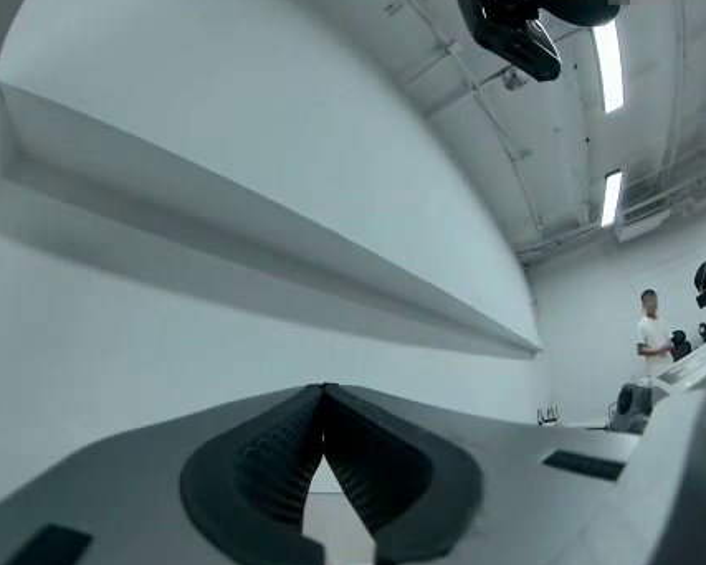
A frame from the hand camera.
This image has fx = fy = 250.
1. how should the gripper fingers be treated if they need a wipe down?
Stop the gripper first, then wipe gently along the ridges so the finger pads don't get damaged.
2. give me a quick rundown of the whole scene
Wide-angle view from a gripper, with its dark fingers meeting at the bottom centre over a pale surface. A white wall with a long recessed ledge fills the left and middle. On the right there's a person in a white top near some dark equipment, under a white ceiling with pipes and strip lights.
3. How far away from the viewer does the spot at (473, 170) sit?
2.276m
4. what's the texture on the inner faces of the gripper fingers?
ridged, ribbed black surface
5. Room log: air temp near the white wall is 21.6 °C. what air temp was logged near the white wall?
21.6 °C
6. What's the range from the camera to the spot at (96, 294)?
0.261m
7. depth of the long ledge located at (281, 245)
0.507m
